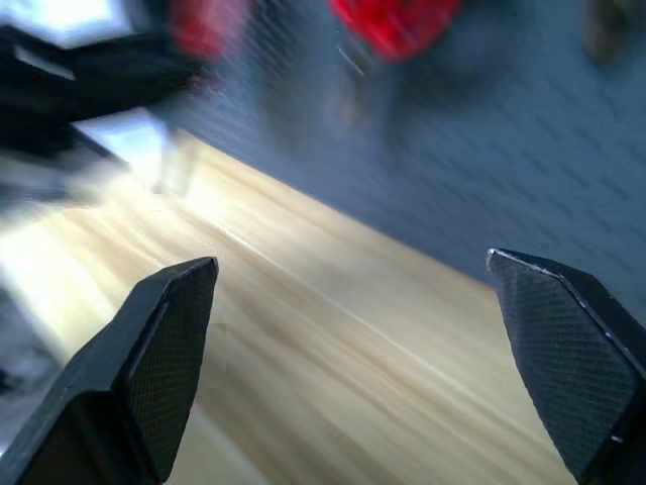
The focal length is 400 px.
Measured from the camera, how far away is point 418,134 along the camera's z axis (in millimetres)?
324

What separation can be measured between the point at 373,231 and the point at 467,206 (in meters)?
0.111

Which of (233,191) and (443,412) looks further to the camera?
(233,191)

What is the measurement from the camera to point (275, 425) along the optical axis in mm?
283

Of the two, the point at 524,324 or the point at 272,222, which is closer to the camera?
the point at 524,324

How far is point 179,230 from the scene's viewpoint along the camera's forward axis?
450mm

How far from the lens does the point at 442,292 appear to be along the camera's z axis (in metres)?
0.353

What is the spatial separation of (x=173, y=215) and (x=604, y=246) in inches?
16.58

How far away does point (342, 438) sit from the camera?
272mm

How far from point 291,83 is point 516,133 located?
0.220 m

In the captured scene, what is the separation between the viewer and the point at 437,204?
0.357 metres

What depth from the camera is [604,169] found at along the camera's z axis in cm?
24.3

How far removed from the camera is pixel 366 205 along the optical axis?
426 mm

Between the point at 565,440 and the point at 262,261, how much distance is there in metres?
0.346

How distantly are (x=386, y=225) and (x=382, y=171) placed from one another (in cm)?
6.7

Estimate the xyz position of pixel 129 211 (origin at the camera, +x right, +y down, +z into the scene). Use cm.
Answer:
(-22.8, -3.7, 48.2)

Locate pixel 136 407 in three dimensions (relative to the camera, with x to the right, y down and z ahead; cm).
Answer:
(-2.8, 2.5, 6.1)

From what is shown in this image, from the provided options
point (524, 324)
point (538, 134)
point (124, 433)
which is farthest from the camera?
point (538, 134)

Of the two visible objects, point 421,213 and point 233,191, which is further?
point 233,191

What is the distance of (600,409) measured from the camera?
6.4 centimetres

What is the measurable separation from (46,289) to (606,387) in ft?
1.546

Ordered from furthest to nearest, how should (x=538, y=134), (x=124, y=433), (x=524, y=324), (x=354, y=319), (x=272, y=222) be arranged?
(x=272, y=222) > (x=354, y=319) > (x=538, y=134) > (x=524, y=324) > (x=124, y=433)

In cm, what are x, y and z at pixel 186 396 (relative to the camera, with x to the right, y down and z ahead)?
(-2.6, 3.1, 7.9)
